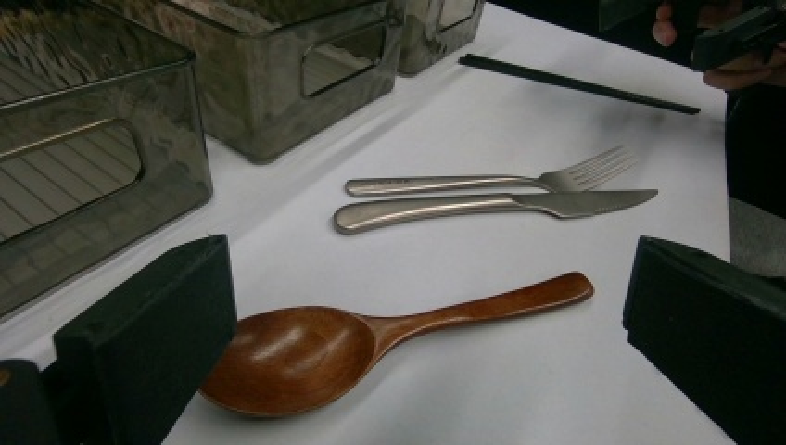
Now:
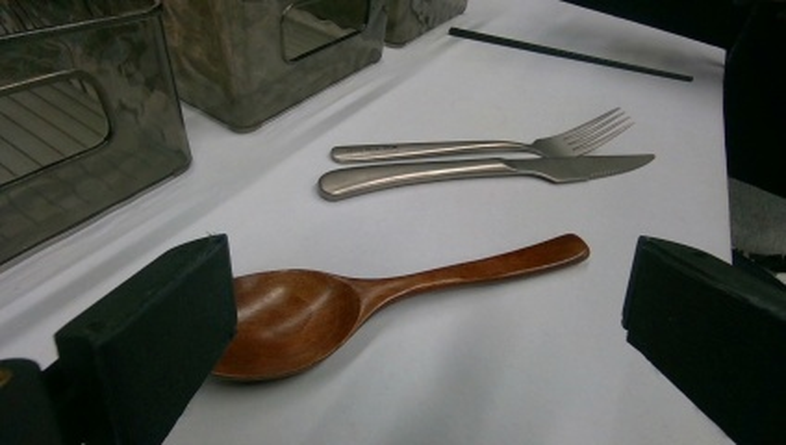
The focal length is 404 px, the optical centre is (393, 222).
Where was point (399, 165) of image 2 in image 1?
[411, 200]
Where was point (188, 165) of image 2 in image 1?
[209, 198]
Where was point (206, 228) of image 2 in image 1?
hidden
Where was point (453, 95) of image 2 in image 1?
[463, 126]
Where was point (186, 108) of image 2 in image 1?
[208, 140]
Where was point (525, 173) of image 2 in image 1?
[532, 208]
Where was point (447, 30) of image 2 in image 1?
[457, 59]
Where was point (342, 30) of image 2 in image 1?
[356, 59]
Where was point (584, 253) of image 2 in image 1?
[588, 291]
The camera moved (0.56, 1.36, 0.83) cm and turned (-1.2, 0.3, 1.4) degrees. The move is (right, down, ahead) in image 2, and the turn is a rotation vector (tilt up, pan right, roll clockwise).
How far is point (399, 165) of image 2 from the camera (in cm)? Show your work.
Same point in image 1: (411, 200)
Lens distortion: small
Without the rotation = (411, 200) rotated by (1.2, -0.3, -1.4) degrees = (408, 191)
Shift in y = 191 − 165 = 26 px
Pixels from centre = 191 − 222 = -31 px
Depth = (focal length × move down − pixels from centre × move ahead) ÷ shift = (404 × 1.36 − (-31) × 0.83) ÷ 26 = (549.44 − (-25.73)) ÷ 26 = 575.17 ÷ 26 = 22.1 cm
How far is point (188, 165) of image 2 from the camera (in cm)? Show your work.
Same point in image 1: (209, 198)
Lens distortion: small
Without the rotation = (209, 198) rotated by (1.2, -0.3, -1.4) degrees = (206, 194)
Shift in y = 194 − 165 = 29 px
Pixels from centre = 194 − 222 = -28 px
Depth = (focal length × move down − pixels from centre × move ahead) ÷ shift = (404 × 1.36 − (-28) × 0.83) ÷ 29 = (549.44 − (-23.24)) ÷ 29 = 572.68 ÷ 29 = 19.7 cm
